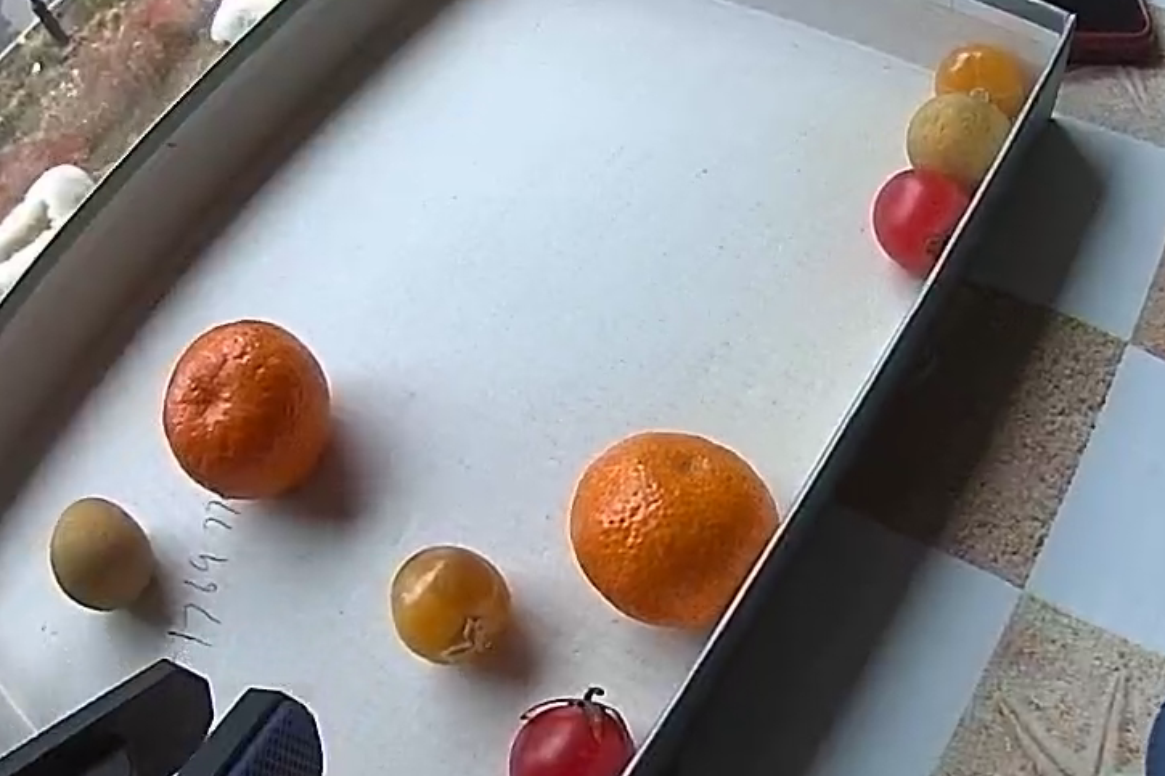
### In a top-to-bottom list of what's in the photo, would the yellow-orange tomato-like fruit at pixel (447, 593) be placed after the small yellow fruit at pixel (956, 135)? Return JSON.
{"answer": "yes"}

### If you slide a sheet of paper down over the printed photo from its top edge, which of the yellow-orange tomato-like fruit at pixel (447, 593) or the small yellow fruit at pixel (956, 135) gets hidden first? Return JSON.
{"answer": "the small yellow fruit"}

### If only the right half of the picture were kept, would the small yellow fruit at pixel (956, 135) be cropped out? Return JSON.
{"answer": "no"}

### To shrink the gap between the yellow-orange tomato-like fruit at pixel (447, 593) and the small yellow fruit at pixel (956, 135), which way in the picture should the yellow-orange tomato-like fruit at pixel (447, 593) be slid, left or right? Return JSON.
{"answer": "right"}

